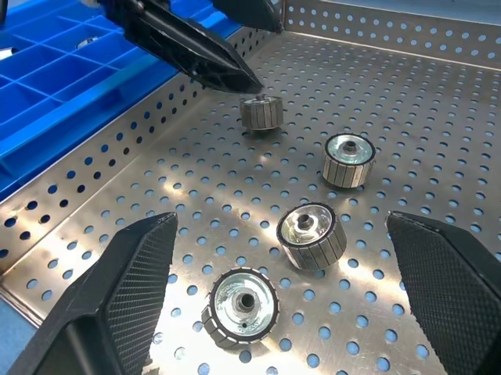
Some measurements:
<question>Check whether the width of the metal roller located at <310, 233> is under 0.08 metres.</question>
<answer>yep</answer>
<question>distance camera the blue tray located at <61, 91>
(Unit: m) Just the number.</question>
<answer>0.274</answer>
<question>From the camera, how far is the metal roller located at <310, 233> (m)? Just the number.</question>
<answer>0.182</answer>
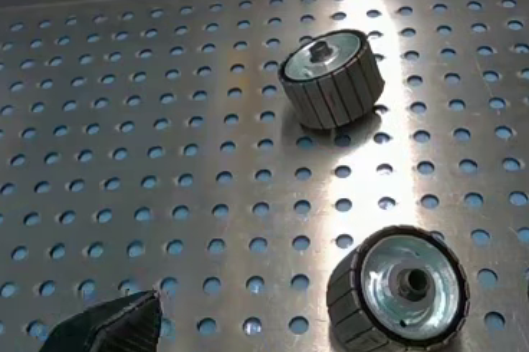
<question>distance camera the metal roller located at <329, 78>
(Unit: m) Just the number.</question>
<answer>0.205</answer>
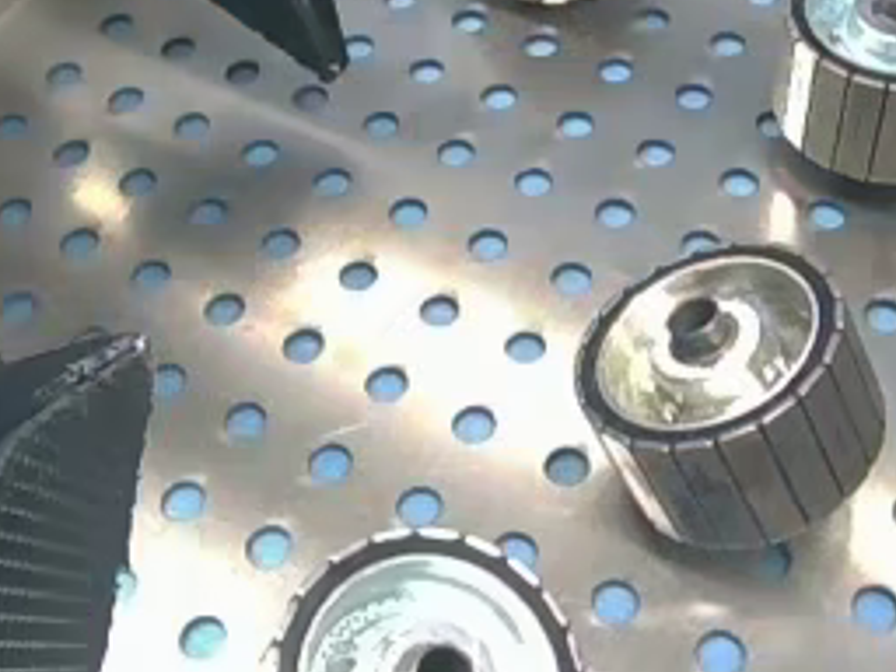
<question>distance camera the metal roller located at <733, 400>
(Unit: m) Just the number.</question>
<answer>0.181</answer>
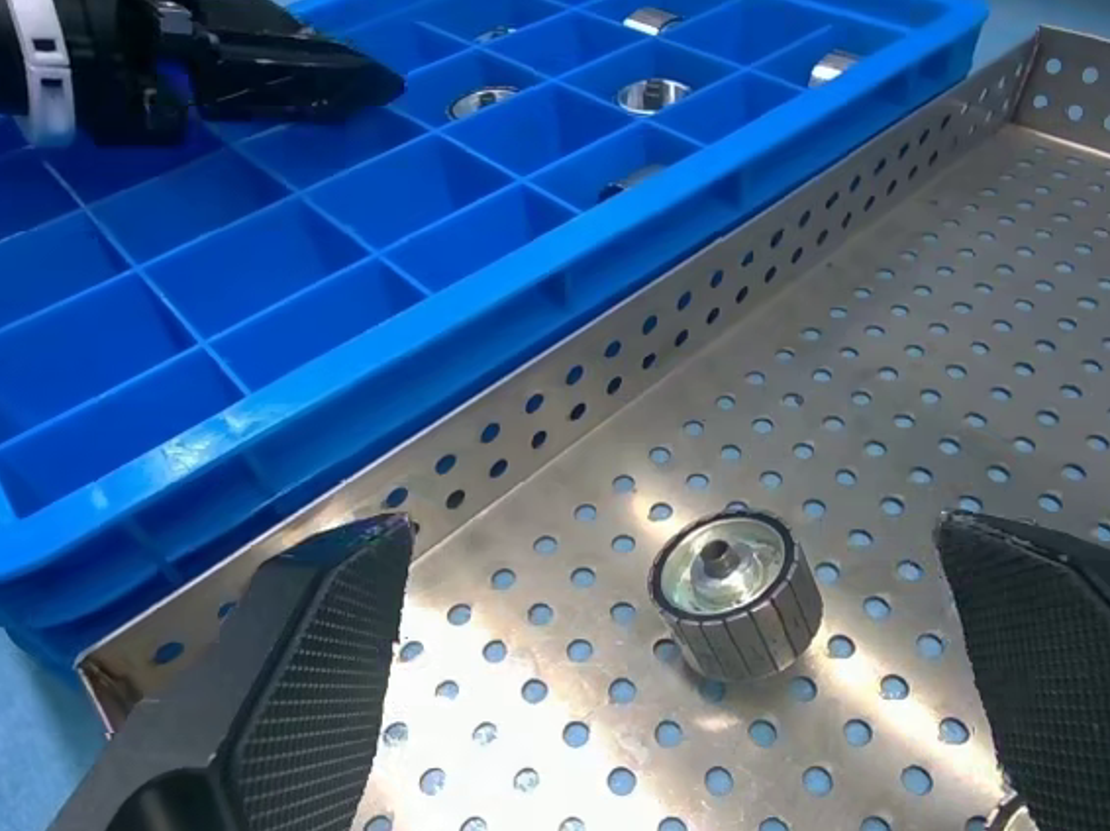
<question>distance camera the metal roller located at <734, 588>
(Unit: m) Just the number.</question>
<answer>0.178</answer>
